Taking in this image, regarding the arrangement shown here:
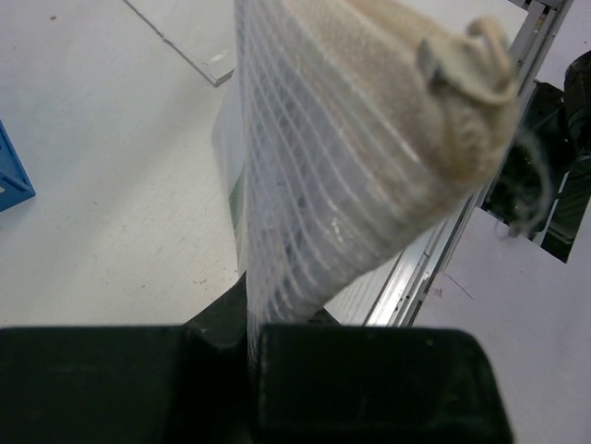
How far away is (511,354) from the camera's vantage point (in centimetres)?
36.6

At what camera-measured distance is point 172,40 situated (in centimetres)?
42.4

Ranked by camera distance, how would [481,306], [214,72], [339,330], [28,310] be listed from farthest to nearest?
[214,72] > [481,306] > [28,310] > [339,330]

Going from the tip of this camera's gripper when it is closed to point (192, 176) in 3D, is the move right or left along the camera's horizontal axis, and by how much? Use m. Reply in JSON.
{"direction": "left", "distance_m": 0.096}

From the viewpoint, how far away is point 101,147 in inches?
15.02

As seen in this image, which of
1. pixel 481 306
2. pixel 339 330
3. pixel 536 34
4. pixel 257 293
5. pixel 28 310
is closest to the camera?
pixel 339 330

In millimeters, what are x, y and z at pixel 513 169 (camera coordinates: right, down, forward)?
(266, -66, 424)

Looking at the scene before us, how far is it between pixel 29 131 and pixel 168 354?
446mm

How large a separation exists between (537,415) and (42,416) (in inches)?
17.84

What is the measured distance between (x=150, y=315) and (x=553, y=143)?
1.582 feet

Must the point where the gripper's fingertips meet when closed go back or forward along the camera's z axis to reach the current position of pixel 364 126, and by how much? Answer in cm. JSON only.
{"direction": "back", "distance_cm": 8.8}

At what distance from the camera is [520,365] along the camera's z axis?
365 millimetres

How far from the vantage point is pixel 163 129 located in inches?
15.53

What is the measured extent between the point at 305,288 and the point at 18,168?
1.317 ft

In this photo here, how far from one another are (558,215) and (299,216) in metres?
0.469

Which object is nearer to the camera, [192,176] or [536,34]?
[192,176]

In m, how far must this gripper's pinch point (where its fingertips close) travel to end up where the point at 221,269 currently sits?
0.221

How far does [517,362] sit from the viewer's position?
1.198 feet

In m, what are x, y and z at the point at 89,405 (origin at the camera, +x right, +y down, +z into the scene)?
(-0.017, 0.015, 0.030)

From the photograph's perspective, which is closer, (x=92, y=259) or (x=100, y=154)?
(x=92, y=259)

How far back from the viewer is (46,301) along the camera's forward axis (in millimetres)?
335

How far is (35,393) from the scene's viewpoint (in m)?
0.030

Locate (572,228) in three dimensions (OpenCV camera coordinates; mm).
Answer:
(333, 3, 421)

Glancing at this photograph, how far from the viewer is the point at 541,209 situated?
0.418 metres

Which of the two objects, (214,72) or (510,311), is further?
(214,72)

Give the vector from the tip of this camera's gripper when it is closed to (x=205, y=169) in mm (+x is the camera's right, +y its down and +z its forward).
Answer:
(-83, -76, 238)
